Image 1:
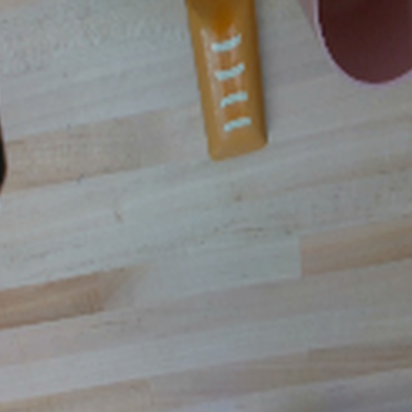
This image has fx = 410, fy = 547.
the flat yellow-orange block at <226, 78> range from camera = 0.301 m
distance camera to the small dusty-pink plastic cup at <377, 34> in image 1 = 0.250 m
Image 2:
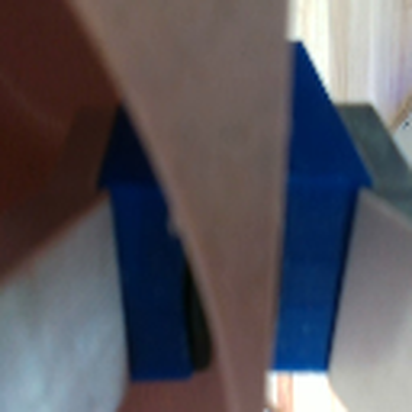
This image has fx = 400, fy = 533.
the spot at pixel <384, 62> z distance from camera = 0.622 m
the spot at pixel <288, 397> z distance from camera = 0.921 m
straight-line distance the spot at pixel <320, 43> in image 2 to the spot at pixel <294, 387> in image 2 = 0.580 m
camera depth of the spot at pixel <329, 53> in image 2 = 0.616 m
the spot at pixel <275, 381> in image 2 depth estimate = 0.914 m
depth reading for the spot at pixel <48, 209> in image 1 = 0.365 m
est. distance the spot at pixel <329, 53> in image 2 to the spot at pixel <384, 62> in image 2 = 0.087 m
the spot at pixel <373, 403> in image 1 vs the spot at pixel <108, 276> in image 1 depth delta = 0.063 m
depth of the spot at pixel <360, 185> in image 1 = 0.358 m
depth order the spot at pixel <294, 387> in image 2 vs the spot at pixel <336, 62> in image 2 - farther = the spot at pixel <294, 387> in image 2
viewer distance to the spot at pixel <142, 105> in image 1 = 0.330 m
